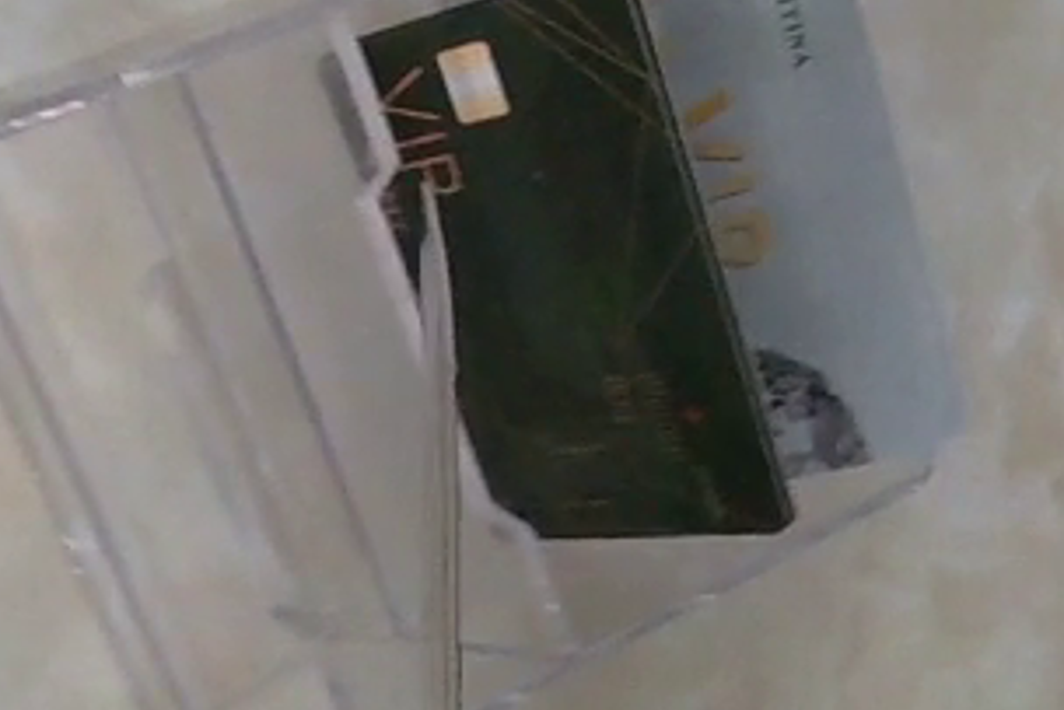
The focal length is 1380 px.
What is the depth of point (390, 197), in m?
0.186
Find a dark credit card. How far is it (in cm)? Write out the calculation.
Location: (610, 393)
Endpoints: (479, 0), (646, 534)
Size in the image = √((646 - 479)² + (534 - 0)²) = 560 px
True size ≈ 8.3 cm
Depth = focal length × true size / size in the image = 1380 × 8.3 / 560 = 20.5 cm
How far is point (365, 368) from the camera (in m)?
0.238
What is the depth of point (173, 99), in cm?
21.8
